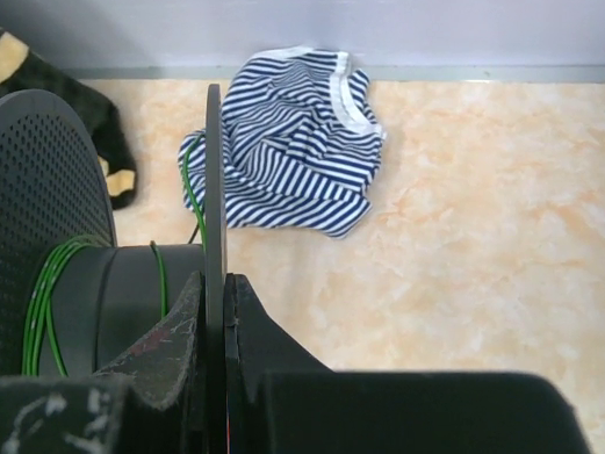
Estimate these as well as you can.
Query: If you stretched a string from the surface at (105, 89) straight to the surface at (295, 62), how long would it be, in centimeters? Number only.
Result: 27.0
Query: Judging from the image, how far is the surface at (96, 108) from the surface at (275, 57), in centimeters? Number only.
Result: 23.5
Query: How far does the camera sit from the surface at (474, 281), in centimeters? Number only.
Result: 52.7
